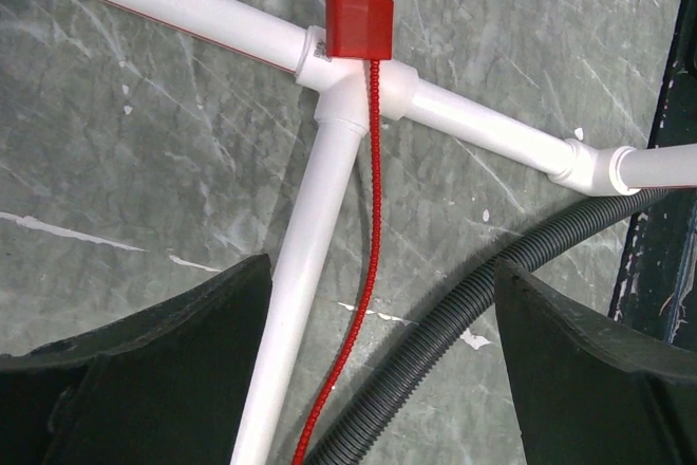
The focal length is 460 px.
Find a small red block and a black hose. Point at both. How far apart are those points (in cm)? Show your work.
Small red block: at (359, 13), depth ~ 22.7 cm
Black hose: at (350, 438), depth ~ 26.3 cm
Difference in the image plane ~ 23.0 cm
Depth difference = 26.3 - 22.7 = 3.6 cm
Distance = sqrt(difference in the image plane**2 + depth difference**2) = sqrt(23.0**2 + 3.6**2) = 23.3 cm
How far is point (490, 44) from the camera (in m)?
0.32
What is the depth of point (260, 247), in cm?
26.4
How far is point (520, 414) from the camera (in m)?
0.12
